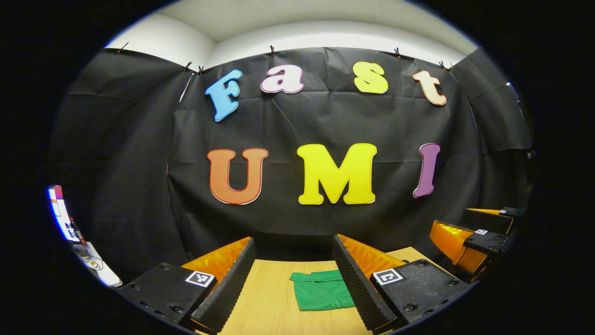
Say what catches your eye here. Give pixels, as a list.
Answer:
- green shirt (320, 292)
- counter (269, 302)

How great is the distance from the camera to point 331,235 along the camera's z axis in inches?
24.74
